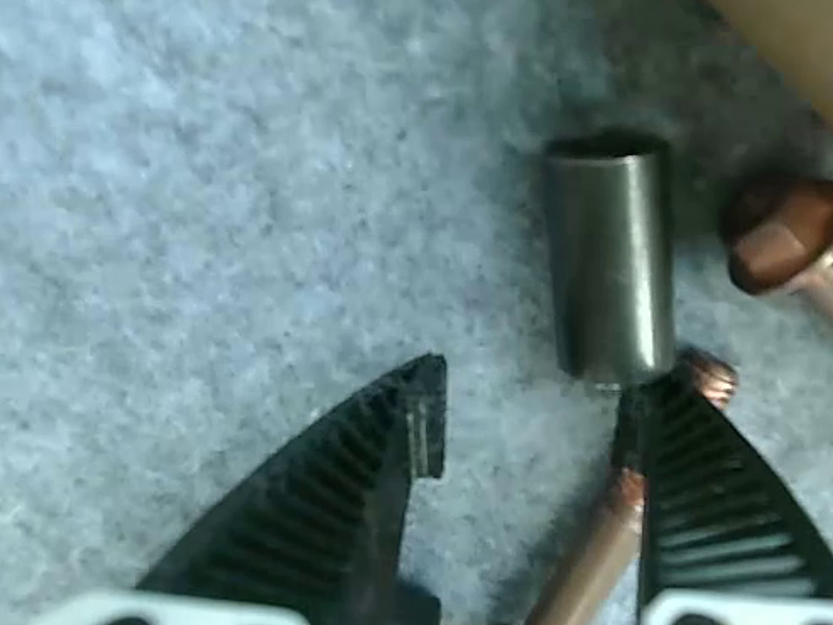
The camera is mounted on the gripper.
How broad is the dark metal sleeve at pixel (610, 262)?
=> 2 cm
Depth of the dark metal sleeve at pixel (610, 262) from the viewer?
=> 11 cm
